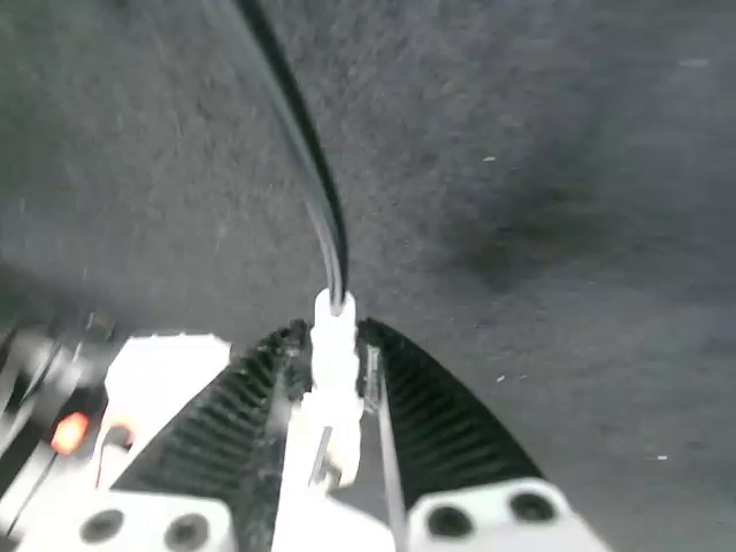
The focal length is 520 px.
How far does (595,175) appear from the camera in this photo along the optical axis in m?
0.131

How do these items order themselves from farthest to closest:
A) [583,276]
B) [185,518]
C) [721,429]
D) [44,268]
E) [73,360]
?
[73,360] > [44,268] > [721,429] > [583,276] > [185,518]

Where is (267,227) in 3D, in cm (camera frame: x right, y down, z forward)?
(-3.0, -1.3, 16.7)

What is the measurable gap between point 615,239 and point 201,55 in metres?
0.119

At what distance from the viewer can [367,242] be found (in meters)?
0.162

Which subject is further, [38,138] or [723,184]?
[38,138]

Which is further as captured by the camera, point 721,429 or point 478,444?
point 721,429

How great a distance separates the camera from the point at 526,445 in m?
0.223

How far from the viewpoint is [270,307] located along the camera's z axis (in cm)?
19.5

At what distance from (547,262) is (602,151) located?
38 mm

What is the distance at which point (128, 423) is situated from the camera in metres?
0.249

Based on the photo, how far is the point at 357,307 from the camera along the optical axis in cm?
18.5

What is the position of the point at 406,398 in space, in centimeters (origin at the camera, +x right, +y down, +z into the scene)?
(0.9, 2.6, 10.5)

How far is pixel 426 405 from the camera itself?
4.03 inches

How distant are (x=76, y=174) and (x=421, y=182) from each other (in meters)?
0.112

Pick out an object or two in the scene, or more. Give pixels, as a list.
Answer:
- black cord (300,151)

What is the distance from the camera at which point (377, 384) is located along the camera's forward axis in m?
0.116

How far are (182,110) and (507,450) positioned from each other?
0.118 meters
